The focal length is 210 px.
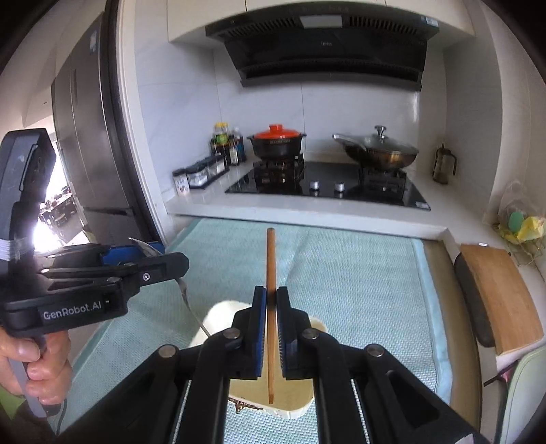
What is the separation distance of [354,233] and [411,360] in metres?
0.396

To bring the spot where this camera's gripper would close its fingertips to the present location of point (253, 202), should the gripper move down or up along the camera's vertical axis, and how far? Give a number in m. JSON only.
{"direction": "up", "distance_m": 0.151}

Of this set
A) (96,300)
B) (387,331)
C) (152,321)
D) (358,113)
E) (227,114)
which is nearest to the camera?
(96,300)

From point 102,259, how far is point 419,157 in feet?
4.130

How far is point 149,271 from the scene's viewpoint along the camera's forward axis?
0.123m

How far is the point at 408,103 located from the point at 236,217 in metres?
1.007

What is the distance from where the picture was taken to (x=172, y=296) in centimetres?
46.4

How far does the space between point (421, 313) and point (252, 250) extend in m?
0.464

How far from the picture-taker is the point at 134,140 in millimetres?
586

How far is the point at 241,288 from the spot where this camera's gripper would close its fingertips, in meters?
0.362

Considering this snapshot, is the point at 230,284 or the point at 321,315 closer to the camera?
the point at 321,315

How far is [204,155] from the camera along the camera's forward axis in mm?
1005

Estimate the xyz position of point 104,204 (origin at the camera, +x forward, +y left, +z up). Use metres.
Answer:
(0.895, 0.925, 0.181)

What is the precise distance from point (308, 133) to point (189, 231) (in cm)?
78.6

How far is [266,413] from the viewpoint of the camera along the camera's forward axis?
0.240 meters

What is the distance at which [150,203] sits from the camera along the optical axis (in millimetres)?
735

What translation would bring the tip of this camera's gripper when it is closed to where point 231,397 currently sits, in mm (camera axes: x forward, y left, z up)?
(50, 44, -142)

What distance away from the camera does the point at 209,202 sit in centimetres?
74.3

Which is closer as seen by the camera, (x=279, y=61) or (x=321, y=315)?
(x=321, y=315)

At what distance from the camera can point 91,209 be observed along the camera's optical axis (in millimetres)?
1011

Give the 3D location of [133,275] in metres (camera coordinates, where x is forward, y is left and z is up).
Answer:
(0.107, 0.083, -0.024)

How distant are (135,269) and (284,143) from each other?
30.45 inches

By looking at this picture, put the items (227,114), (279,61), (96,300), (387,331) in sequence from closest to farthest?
(96,300) → (387,331) → (279,61) → (227,114)

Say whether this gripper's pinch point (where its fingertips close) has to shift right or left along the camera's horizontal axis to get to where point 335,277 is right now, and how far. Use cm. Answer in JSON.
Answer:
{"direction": "right", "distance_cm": 15.2}

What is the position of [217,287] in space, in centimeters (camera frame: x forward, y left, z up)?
(48.1, 12.4, -12.2)

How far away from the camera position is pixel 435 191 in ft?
2.231

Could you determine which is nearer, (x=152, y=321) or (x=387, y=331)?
(x=387, y=331)
